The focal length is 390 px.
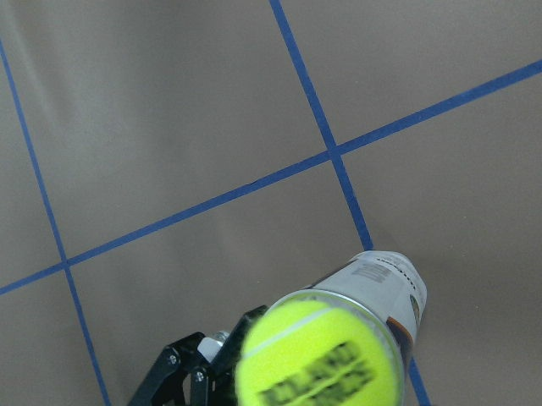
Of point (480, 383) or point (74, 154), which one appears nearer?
point (480, 383)

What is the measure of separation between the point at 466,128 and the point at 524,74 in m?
0.061

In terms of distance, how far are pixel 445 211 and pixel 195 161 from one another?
0.882 feet

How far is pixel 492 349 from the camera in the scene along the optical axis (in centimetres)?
34.4

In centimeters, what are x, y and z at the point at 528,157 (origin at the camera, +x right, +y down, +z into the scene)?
(21.6, -3.7, 32.6)

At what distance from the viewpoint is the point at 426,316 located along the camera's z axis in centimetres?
36.3

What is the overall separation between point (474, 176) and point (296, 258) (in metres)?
0.185

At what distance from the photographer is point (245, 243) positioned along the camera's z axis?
0.431m

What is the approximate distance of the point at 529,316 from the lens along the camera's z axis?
1.088ft

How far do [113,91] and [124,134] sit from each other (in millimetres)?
55

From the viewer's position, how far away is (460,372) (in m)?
0.355

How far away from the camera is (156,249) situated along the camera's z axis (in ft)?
1.565

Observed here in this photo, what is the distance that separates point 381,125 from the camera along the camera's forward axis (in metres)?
0.370

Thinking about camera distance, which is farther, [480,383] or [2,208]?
[2,208]

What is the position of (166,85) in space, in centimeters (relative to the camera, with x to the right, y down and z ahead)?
(-12.3, -13.6, 45.8)

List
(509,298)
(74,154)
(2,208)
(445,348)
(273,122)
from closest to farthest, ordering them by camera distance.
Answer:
(509,298) → (445,348) → (273,122) → (74,154) → (2,208)

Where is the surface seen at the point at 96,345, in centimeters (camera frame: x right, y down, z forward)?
(-23.5, 19.4, 52.4)

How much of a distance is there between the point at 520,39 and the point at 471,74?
0.145 ft

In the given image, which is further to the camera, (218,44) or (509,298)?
(218,44)

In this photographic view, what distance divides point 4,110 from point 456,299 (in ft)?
2.081

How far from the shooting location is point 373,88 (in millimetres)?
371

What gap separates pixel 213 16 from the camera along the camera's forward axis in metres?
0.430

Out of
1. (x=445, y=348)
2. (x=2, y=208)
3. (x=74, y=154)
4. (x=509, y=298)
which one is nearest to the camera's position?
(x=509, y=298)
